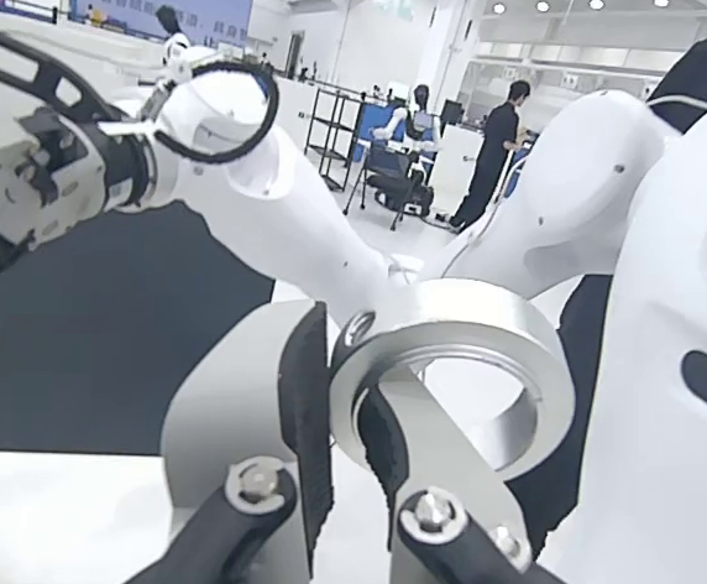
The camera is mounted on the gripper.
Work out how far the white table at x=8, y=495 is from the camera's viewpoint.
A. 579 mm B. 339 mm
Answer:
A
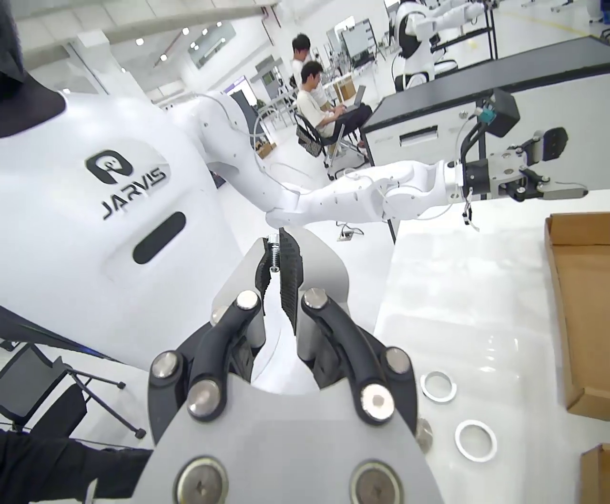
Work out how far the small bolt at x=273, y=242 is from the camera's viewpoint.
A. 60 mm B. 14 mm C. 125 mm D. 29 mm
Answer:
C
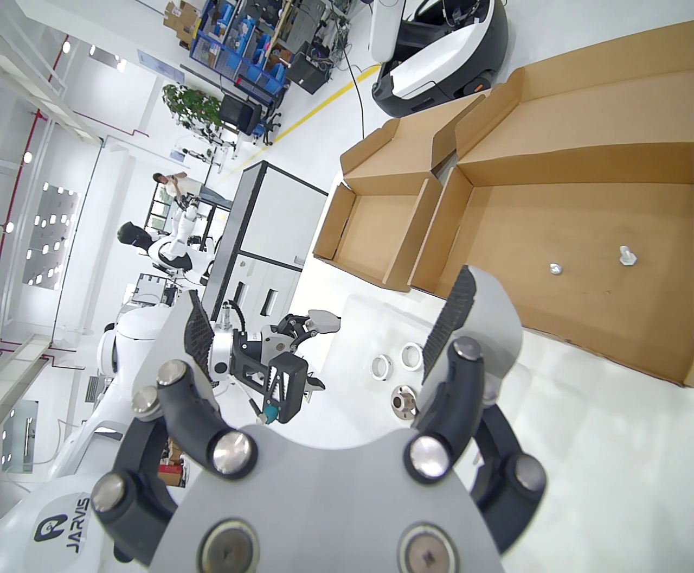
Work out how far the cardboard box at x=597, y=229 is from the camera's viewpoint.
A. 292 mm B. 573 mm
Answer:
A
